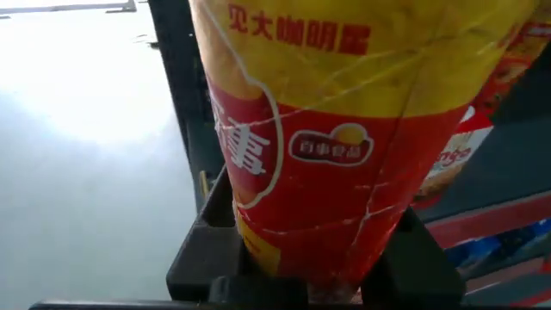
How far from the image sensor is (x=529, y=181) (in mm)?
460

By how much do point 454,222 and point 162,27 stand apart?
49.1cm

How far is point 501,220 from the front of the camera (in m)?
0.43

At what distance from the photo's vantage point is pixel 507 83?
18.14 inches

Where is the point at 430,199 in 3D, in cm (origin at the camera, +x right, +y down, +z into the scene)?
(20.7, 5.5, 37.9)

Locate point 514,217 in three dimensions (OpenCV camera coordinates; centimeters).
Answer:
(36.8, 9.2, 43.7)

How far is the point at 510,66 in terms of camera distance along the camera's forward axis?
45.2cm

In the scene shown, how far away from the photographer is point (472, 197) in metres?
0.42

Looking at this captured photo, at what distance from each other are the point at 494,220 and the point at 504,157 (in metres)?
0.14

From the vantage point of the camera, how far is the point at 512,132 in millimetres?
553

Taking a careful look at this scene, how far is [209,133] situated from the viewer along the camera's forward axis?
1.570 feet

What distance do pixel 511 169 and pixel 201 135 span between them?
526mm

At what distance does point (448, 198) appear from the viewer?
0.42 meters

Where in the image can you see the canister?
(335,155)
